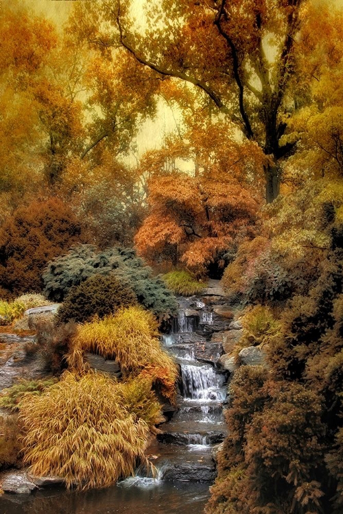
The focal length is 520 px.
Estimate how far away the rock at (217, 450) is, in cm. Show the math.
Opposite edges: (223, 441), (214, 462)
True size ≈ 28.3 cm
Size in the image = √((223 - 214)² + (462 - 441)²) = 23 px
Depth = focal length · true size / size in the image = 520 · 28.3 / 23 = 639.8 cm
